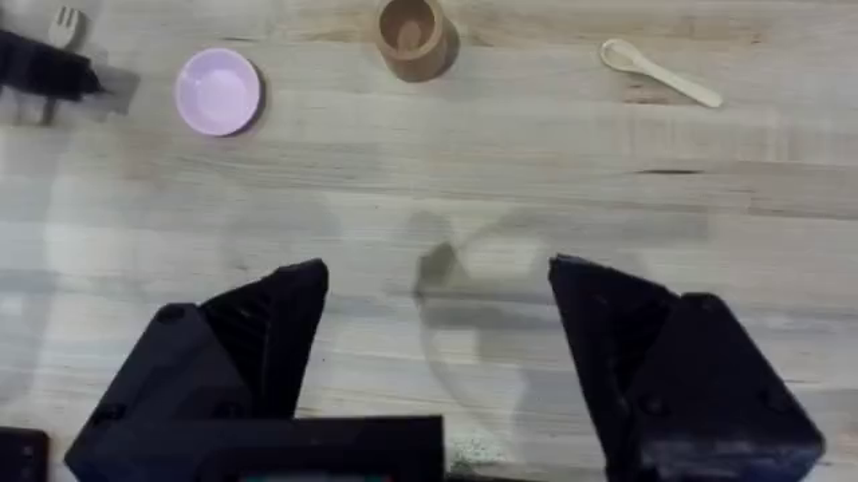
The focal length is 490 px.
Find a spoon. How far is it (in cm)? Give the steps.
Pixel: (660, 71)
Edges: (601, 48), (722, 96)
Size in the image = √((722 - 601)² + (96 - 48)²) = 130 px
True size ≈ 10.9 cm
Depth = focal length · true size / size in the image = 490 · 10.9 / 130 = 41.1 cm
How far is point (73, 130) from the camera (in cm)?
46.4
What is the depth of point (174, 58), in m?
0.457
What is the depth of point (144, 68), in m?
0.459
